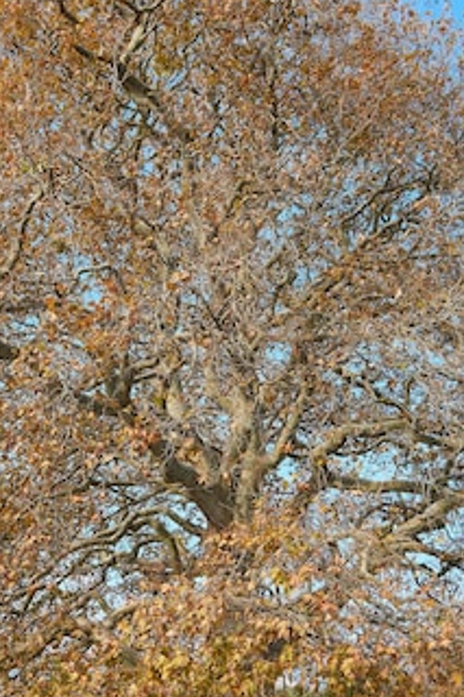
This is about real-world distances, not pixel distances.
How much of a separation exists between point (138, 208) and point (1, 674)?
6.86 m

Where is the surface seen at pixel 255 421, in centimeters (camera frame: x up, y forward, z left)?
(-105, 1757, -34)

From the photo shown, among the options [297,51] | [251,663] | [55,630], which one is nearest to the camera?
[251,663]

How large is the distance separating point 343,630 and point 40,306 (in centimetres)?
664

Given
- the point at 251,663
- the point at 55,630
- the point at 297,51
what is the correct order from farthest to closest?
the point at 297,51, the point at 55,630, the point at 251,663

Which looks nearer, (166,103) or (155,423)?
(155,423)

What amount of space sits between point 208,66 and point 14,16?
10.5 ft

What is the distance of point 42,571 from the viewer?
1519 centimetres

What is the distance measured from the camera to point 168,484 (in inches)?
689

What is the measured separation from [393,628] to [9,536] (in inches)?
201

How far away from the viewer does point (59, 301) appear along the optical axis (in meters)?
16.1

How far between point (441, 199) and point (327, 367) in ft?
12.7

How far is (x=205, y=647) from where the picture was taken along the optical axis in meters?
12.5

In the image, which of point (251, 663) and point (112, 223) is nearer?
point (251, 663)

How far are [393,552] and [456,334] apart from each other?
2897mm

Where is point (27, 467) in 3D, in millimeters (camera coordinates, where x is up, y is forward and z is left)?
(-1470, 15112, 2540)

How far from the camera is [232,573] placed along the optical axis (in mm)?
13462

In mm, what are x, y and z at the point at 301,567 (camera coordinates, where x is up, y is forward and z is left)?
(-2264, 12636, -722)

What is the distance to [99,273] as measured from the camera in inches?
680

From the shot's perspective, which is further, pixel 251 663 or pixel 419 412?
pixel 419 412

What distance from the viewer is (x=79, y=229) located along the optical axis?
1736cm

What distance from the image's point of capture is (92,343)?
48.9 ft

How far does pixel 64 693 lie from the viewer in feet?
43.9
